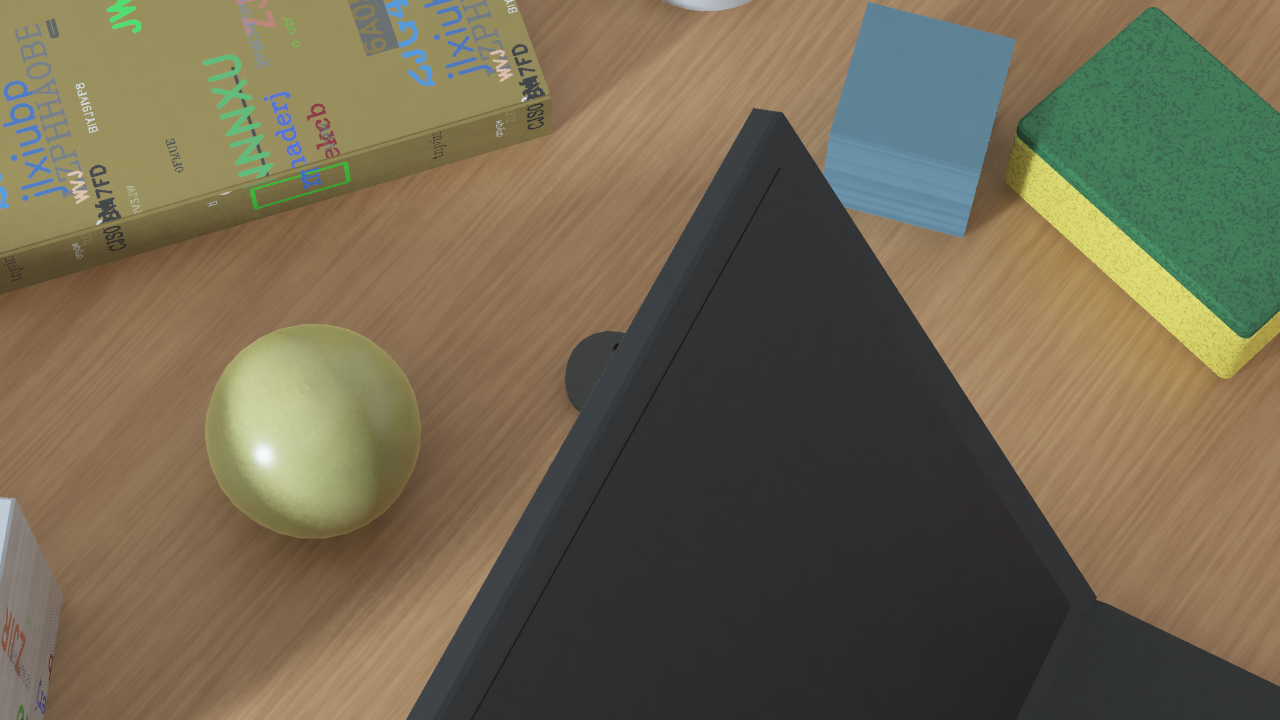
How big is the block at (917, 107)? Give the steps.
Real span ~ 5.8 cm
Edges: (888, 217), (940, 20)
Apparent span = sqrt((940 - 888)**2 + (217 - 20)**2) = 204 px
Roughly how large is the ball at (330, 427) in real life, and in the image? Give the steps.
Real span ~ 5.5 cm
Edges: (208, 452), (417, 410)
Apparent span = sqrt((417 - 208)**2 + (452 - 410)**2) = 213 px
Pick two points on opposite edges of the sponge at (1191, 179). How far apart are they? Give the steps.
Real span ~ 6.4 cm
Edges: (1106, 273), (1263, 100)
Apparent span = sqrt((1263 - 1106)**2 + (273 - 100)**2) = 234 px
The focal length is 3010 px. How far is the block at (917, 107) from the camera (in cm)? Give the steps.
Distance from the camera = focal length * real span / apparent span = 3010 * 5.8 / 204 = 85.6 cm
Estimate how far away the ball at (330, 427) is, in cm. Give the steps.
Distance from the camera = focal length * real span / apparent span = 3010 * 5.5 / 213 = 77.7 cm
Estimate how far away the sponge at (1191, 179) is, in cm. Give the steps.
Distance from the camera = focal length * real span / apparent span = 3010 * 6.4 / 234 = 82.3 cm
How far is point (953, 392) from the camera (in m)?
0.726
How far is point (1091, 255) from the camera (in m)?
0.847
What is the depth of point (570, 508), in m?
0.618
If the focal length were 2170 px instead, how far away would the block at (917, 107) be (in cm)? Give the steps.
Distance from the camera = focal length * real span / apparent span = 2170 * 5.8 / 204 = 61.7 cm
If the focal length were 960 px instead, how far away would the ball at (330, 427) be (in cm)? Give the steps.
Distance from the camera = focal length * real span / apparent span = 960 * 5.5 / 213 = 24.8 cm
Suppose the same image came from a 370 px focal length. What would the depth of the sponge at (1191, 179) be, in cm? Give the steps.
Distance from the camera = focal length * real span / apparent span = 370 * 6.4 / 234 = 10.1 cm
